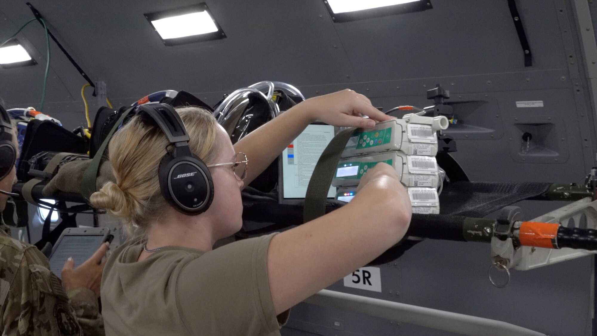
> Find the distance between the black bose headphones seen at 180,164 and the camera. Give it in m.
roughly 1.21m
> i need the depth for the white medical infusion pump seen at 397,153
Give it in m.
roughly 1.39m
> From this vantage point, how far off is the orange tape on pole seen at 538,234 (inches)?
roughly 48in
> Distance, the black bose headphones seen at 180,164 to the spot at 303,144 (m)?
roughly 0.64m
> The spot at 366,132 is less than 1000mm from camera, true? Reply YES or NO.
NO
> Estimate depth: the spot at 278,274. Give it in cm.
roughly 112cm
